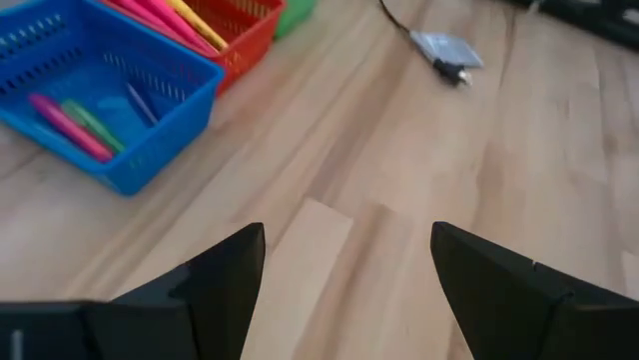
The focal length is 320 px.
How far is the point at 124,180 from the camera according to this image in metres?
0.21

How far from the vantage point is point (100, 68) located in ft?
0.93

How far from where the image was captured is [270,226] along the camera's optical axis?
0.791 ft

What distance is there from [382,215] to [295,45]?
0.728ft

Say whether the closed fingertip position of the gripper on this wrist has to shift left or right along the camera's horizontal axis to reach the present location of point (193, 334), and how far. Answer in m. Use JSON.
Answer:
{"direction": "left", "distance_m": 0.034}

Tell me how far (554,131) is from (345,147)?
26.4cm

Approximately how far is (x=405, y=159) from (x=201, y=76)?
0.19 meters

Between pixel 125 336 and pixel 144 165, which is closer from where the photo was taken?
pixel 125 336

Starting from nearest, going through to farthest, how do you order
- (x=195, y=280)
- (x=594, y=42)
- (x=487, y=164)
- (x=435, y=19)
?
(x=195, y=280), (x=487, y=164), (x=435, y=19), (x=594, y=42)

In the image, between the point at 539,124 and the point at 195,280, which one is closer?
the point at 195,280

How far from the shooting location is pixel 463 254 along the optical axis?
8.7cm

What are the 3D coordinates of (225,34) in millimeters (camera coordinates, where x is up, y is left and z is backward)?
(160, 105, -348)

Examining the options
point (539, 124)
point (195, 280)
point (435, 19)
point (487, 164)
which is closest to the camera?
point (195, 280)

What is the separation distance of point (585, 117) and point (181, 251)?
48.5 centimetres

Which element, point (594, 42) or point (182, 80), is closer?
point (182, 80)

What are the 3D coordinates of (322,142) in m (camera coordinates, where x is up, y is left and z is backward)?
(0.037, -0.001, -0.295)

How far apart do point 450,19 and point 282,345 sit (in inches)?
19.09

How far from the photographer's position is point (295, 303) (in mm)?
215

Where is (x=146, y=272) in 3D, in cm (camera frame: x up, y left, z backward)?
(-5.8, 11.3, -20.7)

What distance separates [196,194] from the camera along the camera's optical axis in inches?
9.56

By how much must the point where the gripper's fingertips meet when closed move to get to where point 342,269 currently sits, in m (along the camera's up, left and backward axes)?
(-0.044, -0.005, -0.125)

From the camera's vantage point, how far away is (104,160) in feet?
0.76

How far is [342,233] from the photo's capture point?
250mm

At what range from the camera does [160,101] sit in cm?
27.9

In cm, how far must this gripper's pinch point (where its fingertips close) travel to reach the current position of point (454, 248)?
3.3

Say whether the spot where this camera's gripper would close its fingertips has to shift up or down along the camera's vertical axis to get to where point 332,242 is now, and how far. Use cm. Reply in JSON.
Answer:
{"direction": "down", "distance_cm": 2.6}

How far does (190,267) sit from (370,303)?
179 mm
